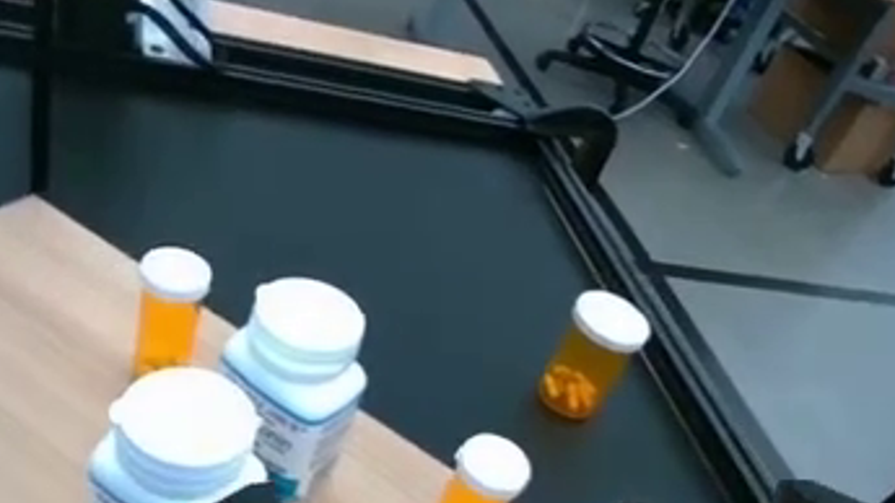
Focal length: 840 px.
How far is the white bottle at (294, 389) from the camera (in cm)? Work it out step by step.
Physical size ≈ 5.2 cm
Edges: (222, 359), (354, 414)
Size in the image = √((354 - 222)² + (414 - 359)²) = 143 px
Distance = focal length × physical size / size in the image = 840 × 5.2 / 143 = 30.5 cm
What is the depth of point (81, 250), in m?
0.408
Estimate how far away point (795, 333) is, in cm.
249.4
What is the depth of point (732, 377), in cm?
220.6
